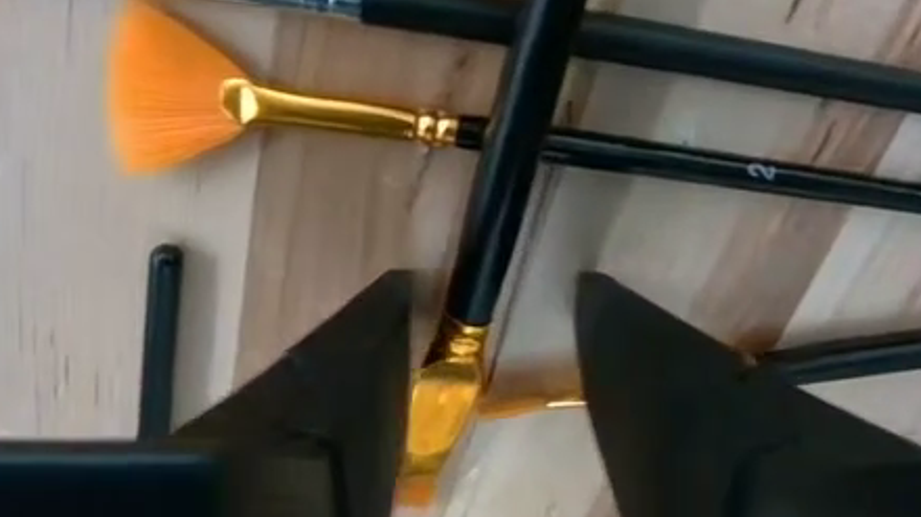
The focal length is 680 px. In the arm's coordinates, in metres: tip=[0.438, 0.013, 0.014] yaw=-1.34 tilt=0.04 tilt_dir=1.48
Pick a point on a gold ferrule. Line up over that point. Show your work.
Gold ferrule: at (446, 392)
Going straight down, the gripper lands at: (496, 316)
Offset right in the image ≈ -0.008 m
Offset up in the image ≈ -0.011 m
Image right, in the arm's axes = (cos(yaw), sin(yaw)) = (cos(-1.34), sin(-1.34)) = (0.229, -0.973)
Image up, in the arm's axes = (-sin(yaw), cos(yaw)) = (0.973, 0.229)
Move = offset right × image right + offset up × image up = -0.008 × (0.229, -0.973) + (-0.011) × (0.973, 0.229) = (-0.013, 0.005) m
Target = tip + move = (0.438, 0.013) + (-0.013, 0.005) = (0.425, 0.018) m
Length of the move = √((-0.013)² + 0.005²) = 0.014 m
Lined up before moving (within 0.02 m)? 0.014 < 0.02, so yes
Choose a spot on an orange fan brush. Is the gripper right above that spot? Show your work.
Orange fan brush: at (178, 88)
Going straight down, the gripper lands at: (496, 316)
Offset right in the image ≈ -0.045 m
Offset up in the image ≈ 0.037 m
Image right, in the arm's axes = (cos(yaw), sin(yaw)) = (cos(-1.34), sin(-1.34)) = (0.229, -0.973)
Image up, in the arm's axes = (-sin(yaw), cos(yaw)) = (0.973, 0.229)
Move = offset right × image right + offset up × image up = -0.045 × (0.229, -0.973) + 0.037 × (0.973, 0.229) = (0.026, 0.052) m
Target = tip + move = (0.438, 0.013) + (0.026, 0.052) = (0.464, 0.065) m
Length of the move = √(0.026² + 0.052²) = 0.058 m
Lined up (within 0.02 m)? 0.058 ≥ 0.02, so no
